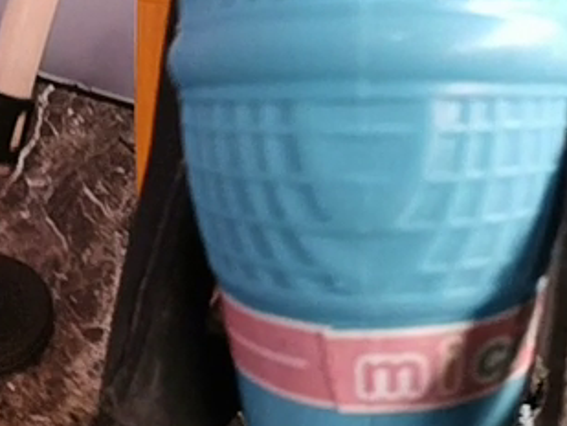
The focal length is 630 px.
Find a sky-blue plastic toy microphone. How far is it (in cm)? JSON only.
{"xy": [375, 87], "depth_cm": 4.9}
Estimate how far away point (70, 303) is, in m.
0.451
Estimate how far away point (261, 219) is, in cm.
5.5
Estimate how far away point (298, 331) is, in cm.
5.7
